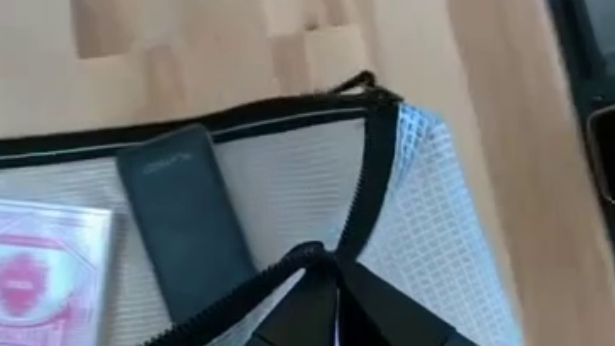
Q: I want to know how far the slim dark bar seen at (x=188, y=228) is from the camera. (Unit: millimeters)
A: 221 mm.
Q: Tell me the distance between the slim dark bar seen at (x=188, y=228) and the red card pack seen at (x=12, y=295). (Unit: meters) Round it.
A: 0.08 m.
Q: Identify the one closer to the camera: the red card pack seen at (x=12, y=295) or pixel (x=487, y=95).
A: The red card pack seen at (x=12, y=295).
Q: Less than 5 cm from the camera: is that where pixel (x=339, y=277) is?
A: No.
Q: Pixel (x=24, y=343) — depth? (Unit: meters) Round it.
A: 0.21 m.
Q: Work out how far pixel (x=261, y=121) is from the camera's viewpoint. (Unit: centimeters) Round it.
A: 25 cm.
